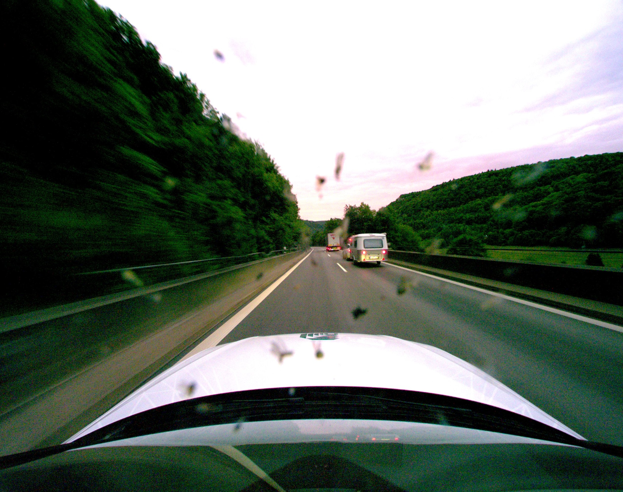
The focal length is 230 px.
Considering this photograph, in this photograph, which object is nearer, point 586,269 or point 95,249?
point 586,269

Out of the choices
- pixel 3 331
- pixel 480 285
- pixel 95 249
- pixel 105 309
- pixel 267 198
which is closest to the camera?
pixel 3 331

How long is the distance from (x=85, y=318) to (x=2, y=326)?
0.67 m

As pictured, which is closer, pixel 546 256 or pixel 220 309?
pixel 220 309

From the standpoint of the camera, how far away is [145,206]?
11.0m

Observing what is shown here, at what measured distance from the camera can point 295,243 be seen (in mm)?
48457

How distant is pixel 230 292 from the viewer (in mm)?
7246

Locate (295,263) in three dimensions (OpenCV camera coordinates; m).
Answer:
(-1.79, 1.57, 20.10)

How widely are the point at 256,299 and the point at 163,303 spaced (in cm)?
275

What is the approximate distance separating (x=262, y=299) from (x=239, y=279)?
1.84 m

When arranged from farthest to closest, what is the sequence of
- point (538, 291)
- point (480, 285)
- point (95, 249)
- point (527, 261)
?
point (480, 285)
point (527, 261)
point (95, 249)
point (538, 291)

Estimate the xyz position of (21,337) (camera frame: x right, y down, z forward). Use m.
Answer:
(-2.70, 0.84, 2.14)

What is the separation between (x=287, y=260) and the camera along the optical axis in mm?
20745

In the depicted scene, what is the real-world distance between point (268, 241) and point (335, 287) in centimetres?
2437

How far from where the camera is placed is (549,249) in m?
6.37

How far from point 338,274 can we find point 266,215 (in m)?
36.1

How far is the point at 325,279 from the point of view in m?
10.3

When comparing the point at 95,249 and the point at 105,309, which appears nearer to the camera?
the point at 105,309

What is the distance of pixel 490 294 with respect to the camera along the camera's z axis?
21.8 feet

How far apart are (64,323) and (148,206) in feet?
34.0

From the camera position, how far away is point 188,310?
16.1 ft

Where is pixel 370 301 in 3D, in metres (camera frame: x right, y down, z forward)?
(1.44, 1.49, 6.17)

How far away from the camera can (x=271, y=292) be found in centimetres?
767
